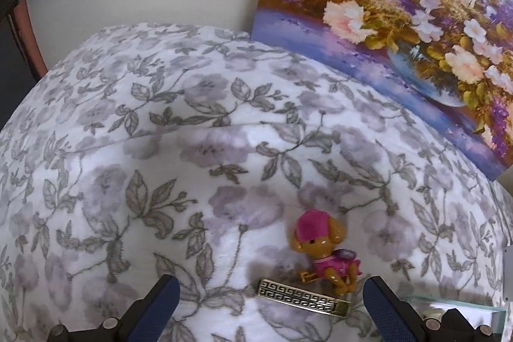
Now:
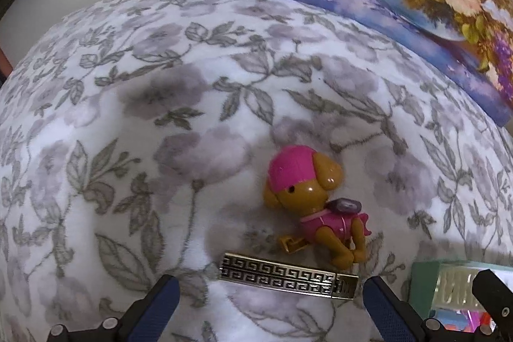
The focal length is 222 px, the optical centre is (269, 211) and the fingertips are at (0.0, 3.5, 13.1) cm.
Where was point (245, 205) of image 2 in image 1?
[277, 246]
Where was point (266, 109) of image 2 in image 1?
[296, 175]
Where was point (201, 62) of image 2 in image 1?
[247, 126]
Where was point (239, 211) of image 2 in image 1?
[273, 250]
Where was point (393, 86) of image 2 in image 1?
[394, 156]
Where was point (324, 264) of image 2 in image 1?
[327, 292]
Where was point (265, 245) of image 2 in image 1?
[288, 276]
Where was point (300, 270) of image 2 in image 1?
[312, 294]
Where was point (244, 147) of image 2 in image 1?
[278, 204]
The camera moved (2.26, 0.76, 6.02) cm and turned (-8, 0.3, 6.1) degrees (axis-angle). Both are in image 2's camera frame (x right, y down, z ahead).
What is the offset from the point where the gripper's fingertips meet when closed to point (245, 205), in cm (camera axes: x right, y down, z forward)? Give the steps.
Same point in image 1: (277, 246)
Lens distortion: small
With the camera's turn undone = (277, 246) rotated by (8, -0.3, -6.1) degrees = (278, 214)
Shift in x = 278 - 245 = 33 px
Pixels from centre = 278 - 269 = 9 px
Depth = (focal length * move right - pixels from centre * move ahead) / shift = (222 * 2.26 - 9 * 6.02) / 33 = (501.72 - 54.18) / 33 = 447.54 / 33 = 13.6 cm
Right of the camera = (x - centre x) * depth / focal length = (245 - 269) * 13.6 / 222 = -1.5 cm
Down from the camera = (y - centre y) * depth / focal length = (205 - 211) * 13.6 / 222 = -0.4 cm
From the fingertips = (right, down, depth) - fingertips = (-1.5, -0.4, 13.6) - (0.0, 3.5, 13.1) = (-1.5, -3.9, 0.5) cm
Would the fingertips close on that exact spot? no
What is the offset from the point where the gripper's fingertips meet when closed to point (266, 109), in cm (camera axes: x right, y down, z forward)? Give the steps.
Same point in image 1: (296, 175)
Lens distortion: too large to triangulate
Depth by eye ≈ 15.6 cm
Right of the camera ≈ -0.2 cm
Down from the camera ≈ -7.7 cm
From the fingertips = (right, down, depth) - fingertips = (-0.2, -7.7, 15.6) - (0.0, 3.5, 13.1) = (-0.2, -11.2, 2.5) cm
Would the fingertips close on that exact spot? no
